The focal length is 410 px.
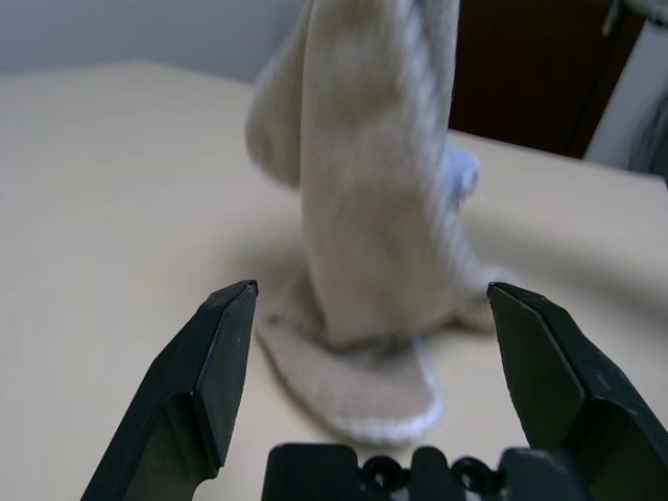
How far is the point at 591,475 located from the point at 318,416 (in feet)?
0.561

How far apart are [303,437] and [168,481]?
0.162 metres

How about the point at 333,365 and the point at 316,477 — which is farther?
the point at 333,365

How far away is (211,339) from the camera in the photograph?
0.290 feet

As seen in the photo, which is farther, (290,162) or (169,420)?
(290,162)

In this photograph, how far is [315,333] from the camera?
0.274m

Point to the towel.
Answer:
(376,209)

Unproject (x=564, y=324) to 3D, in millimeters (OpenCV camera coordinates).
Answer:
(51, 15, 90)

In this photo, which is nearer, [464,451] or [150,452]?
[150,452]

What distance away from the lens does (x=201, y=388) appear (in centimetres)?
7.8

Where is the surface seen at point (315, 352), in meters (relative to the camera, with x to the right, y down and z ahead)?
(-0.012, 0.062, 0.261)

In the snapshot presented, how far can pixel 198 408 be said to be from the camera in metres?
0.078

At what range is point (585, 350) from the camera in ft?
0.272

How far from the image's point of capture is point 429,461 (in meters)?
0.061

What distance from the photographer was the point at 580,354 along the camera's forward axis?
82mm

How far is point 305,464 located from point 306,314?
8.97 inches

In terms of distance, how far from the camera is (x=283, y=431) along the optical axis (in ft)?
0.736
